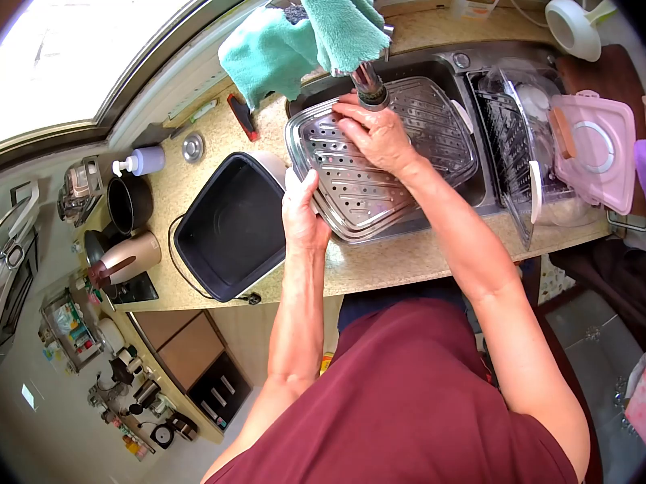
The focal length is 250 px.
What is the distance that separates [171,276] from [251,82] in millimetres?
786

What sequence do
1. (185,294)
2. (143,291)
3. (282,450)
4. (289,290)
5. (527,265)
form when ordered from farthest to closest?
(143,291)
(527,265)
(185,294)
(289,290)
(282,450)

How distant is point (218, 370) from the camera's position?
74.60 inches

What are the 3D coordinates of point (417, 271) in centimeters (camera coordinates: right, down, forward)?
(21.1, 6.5, 52.5)

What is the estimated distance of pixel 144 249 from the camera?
2.323 feet

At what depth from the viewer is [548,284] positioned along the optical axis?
1042mm

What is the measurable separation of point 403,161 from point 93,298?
2.18m

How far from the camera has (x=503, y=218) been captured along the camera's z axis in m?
0.43

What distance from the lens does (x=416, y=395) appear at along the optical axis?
21.0 cm

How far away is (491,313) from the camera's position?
0.849 feet

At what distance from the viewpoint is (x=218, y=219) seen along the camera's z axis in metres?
0.58

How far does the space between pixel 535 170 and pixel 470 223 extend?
0.12 meters

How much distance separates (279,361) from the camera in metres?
0.35

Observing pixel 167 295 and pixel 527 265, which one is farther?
pixel 527 265

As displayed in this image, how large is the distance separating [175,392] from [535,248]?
2.28 metres

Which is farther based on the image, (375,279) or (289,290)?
(375,279)

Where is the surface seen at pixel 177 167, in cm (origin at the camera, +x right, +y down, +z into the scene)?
(-43.3, -22.4, 62.7)

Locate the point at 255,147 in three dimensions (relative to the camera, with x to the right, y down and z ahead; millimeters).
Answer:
(-156, -219, 537)

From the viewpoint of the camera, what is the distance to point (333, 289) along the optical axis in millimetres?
610

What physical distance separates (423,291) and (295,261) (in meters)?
0.36

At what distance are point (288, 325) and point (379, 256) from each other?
10.64 inches

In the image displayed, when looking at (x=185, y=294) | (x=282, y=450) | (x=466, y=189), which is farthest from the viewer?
(x=185, y=294)

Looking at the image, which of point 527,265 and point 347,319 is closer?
point 347,319
